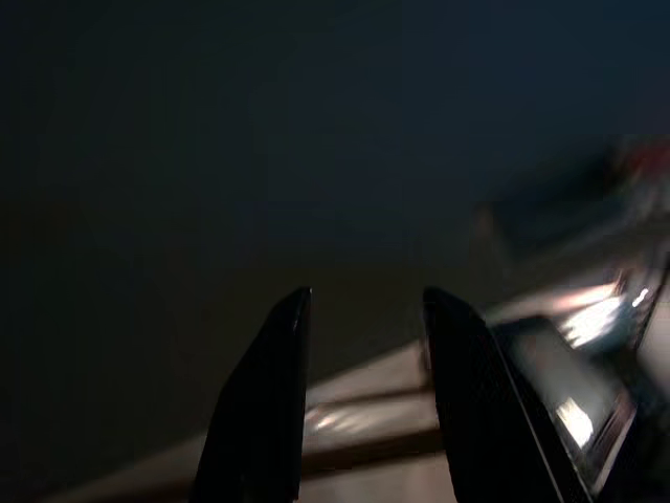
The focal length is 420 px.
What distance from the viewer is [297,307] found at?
0.095 m

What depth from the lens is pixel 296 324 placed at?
8.8cm

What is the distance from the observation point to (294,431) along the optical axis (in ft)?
0.252

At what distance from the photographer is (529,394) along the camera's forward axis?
0.071m

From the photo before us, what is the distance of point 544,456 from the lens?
6.3cm
